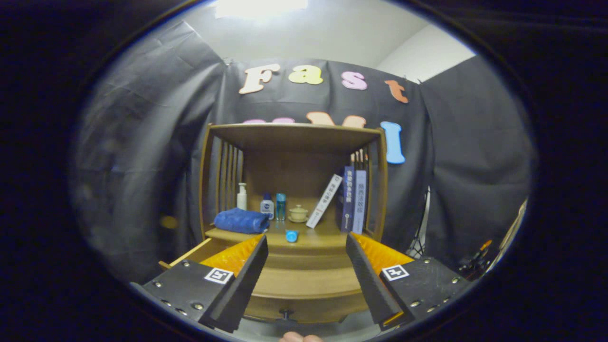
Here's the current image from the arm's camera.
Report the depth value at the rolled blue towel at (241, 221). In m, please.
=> 0.452 meters.
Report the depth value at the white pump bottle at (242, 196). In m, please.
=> 0.640 meters.
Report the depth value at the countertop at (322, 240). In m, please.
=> 0.450 meters.
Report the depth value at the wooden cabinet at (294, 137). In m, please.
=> 0.524 meters.
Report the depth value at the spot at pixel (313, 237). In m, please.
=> 0.478 meters.
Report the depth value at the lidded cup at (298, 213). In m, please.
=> 0.640 meters.
